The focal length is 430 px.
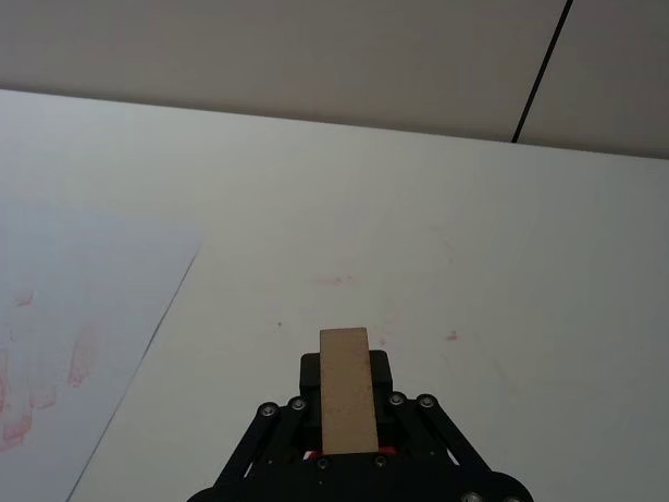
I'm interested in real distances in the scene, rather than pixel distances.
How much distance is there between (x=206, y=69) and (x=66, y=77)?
14.4 cm

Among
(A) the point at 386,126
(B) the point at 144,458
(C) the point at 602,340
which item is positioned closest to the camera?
(B) the point at 144,458

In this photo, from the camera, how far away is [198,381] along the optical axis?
24.3 cm

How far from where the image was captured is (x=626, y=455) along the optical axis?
22.3cm

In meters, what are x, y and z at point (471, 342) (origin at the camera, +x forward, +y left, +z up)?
(0.264, -0.085, -0.056)

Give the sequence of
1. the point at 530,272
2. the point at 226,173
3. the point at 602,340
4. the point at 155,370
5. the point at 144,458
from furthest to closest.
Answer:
the point at 226,173
the point at 530,272
the point at 602,340
the point at 155,370
the point at 144,458

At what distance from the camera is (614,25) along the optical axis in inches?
12.32

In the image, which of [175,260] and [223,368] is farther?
[175,260]

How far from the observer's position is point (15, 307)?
270 millimetres

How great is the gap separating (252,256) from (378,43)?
200 mm

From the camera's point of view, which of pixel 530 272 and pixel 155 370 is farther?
pixel 530 272

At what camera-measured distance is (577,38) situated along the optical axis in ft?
1.058

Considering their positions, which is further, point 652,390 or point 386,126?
point 386,126

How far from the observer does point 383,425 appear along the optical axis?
140 mm

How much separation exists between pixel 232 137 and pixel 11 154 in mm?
185

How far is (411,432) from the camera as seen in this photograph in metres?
0.131

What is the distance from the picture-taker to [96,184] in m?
0.339

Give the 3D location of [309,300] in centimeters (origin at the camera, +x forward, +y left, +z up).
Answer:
(28.0, 1.6, -3.2)

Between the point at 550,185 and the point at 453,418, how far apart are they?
0.220m

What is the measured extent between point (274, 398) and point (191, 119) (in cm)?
27.6

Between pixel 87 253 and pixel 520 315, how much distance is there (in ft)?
0.976

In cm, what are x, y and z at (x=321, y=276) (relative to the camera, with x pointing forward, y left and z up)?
(29.2, 0.9, -1.7)

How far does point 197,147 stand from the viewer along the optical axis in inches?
14.57
